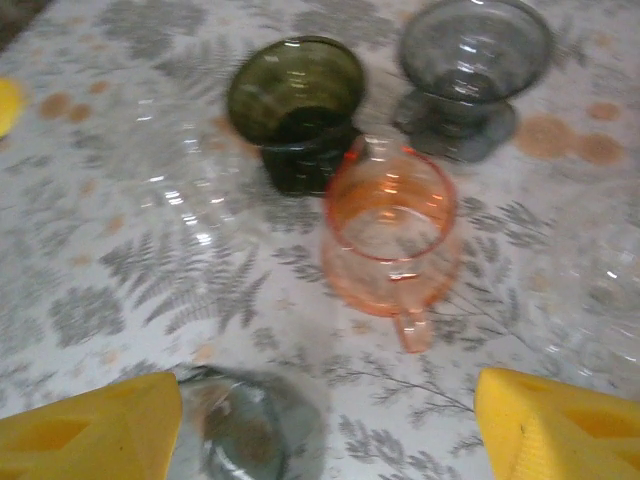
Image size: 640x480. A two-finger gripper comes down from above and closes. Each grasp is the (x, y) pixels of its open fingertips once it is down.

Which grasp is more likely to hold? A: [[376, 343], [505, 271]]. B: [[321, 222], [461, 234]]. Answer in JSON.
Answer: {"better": "B", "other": "off_balance"}

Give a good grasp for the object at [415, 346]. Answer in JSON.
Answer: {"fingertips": [[318, 238], [463, 247]]}

